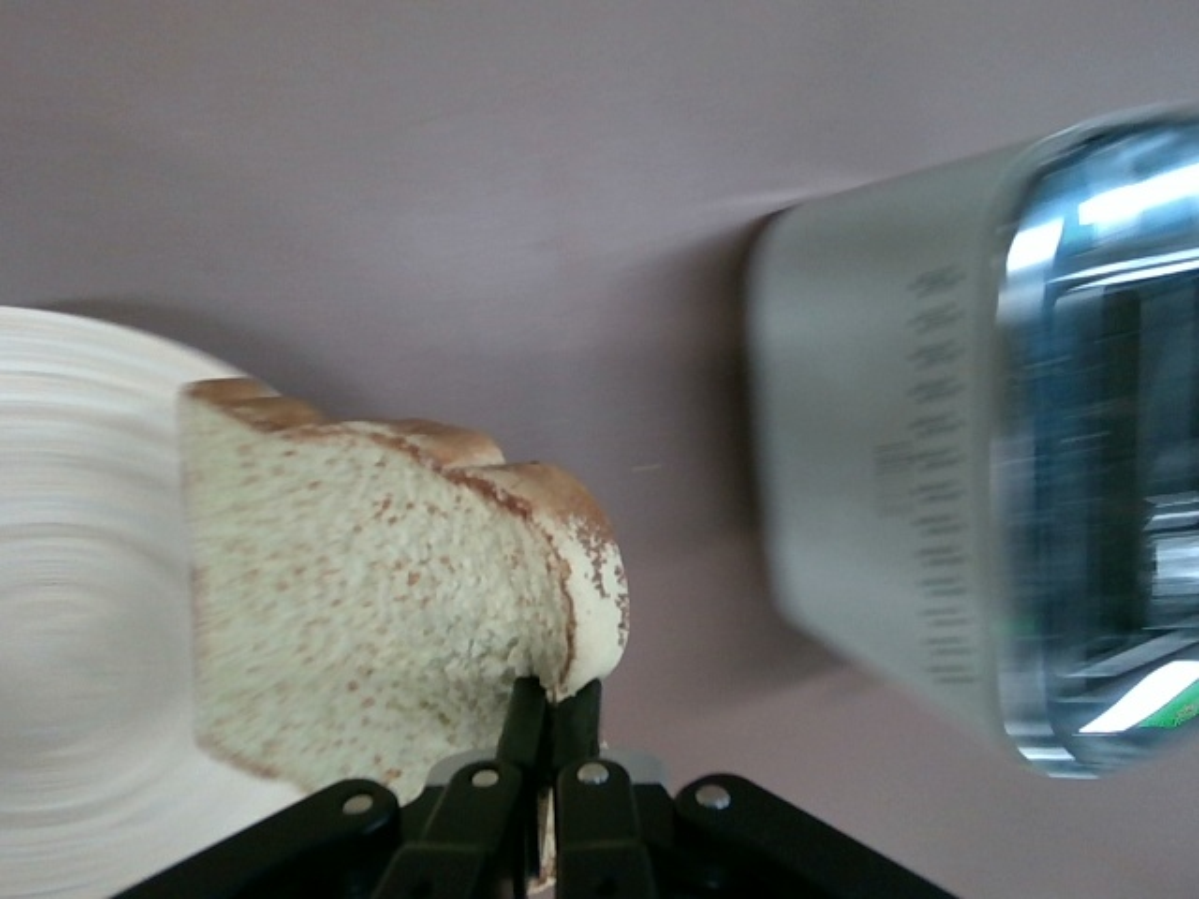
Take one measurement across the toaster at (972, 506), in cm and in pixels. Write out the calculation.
Actual span ≈ 22.0 cm
Endpoints: (972, 160), (972, 727)
Span in pixels = 727 - 160 = 567 px
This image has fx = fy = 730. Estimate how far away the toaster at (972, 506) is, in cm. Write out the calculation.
Distance = focal length · actual span / span in pixels = 730 · 22.0 / 567 = 28.3 cm
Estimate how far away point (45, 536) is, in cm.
28.8
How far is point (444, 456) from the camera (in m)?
0.163
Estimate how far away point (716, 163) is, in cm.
38.2
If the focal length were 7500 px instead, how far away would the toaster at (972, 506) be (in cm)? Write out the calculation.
Distance = focal length · actual span / span in pixels = 7500 · 22.0 / 567 = 291.0 cm
